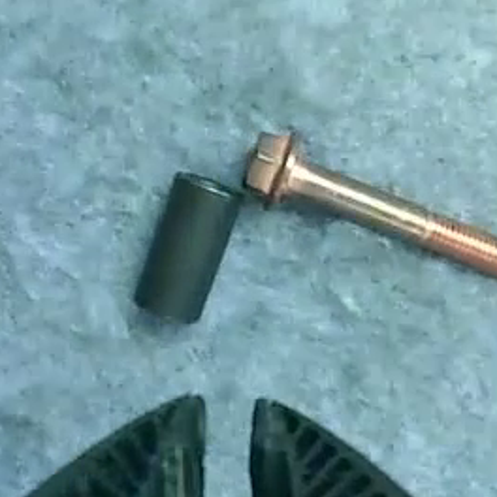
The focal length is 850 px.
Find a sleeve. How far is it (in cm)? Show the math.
Pixel: (187, 245)
Edge pixels: (159, 319), (212, 180)
Size in the image = √((212 − 159)² + (319 − 180)²) = 149 px
Physical size ≈ 3.7 cm
Depth = focal length × physical size / size in the image = 850 × 3.7 / 149 = 21.1 cm
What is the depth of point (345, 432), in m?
0.226
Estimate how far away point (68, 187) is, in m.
0.219
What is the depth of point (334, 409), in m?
0.225
